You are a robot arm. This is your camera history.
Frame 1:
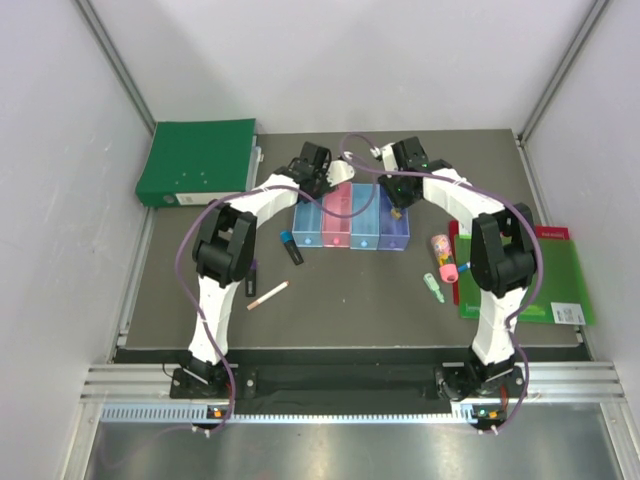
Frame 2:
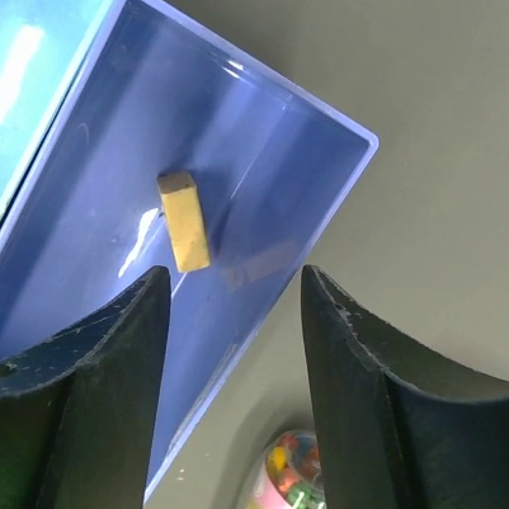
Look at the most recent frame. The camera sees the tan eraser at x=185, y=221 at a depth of 18 cm.
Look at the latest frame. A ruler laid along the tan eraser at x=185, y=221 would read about 4 cm.
